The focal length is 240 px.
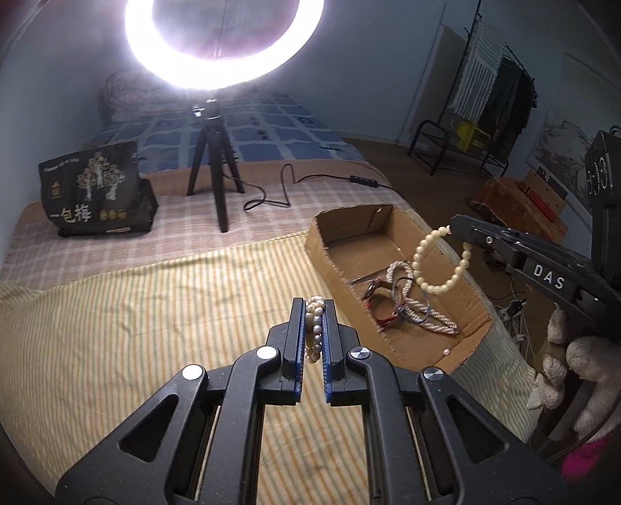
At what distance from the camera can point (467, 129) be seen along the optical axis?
1601 mm

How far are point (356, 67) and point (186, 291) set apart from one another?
1.821m

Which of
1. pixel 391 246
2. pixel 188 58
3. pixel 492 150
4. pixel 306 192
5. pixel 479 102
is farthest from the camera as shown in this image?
pixel 492 150

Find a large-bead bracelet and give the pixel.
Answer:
[439,264]

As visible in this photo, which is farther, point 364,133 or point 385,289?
point 364,133

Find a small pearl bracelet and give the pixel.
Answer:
(313, 330)

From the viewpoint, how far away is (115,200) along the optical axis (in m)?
0.267

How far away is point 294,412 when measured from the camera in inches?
7.90

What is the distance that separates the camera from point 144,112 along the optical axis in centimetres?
72.4

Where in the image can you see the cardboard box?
[392,338]

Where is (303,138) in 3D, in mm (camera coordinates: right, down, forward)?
(-24, -358, 751)

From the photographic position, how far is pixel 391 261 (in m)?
0.374

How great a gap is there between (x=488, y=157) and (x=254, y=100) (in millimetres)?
2714

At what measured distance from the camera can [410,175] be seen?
1558mm

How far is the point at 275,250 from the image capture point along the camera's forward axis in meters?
0.353

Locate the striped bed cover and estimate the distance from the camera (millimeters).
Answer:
(136,311), 231 millimeters

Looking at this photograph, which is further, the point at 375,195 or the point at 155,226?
the point at 375,195

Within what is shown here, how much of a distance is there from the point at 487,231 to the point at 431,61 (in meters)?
2.234

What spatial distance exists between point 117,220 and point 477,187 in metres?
2.518

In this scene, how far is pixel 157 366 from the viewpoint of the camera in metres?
0.197

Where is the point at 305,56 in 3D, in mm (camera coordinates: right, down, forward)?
(-37, -1250, 1222)
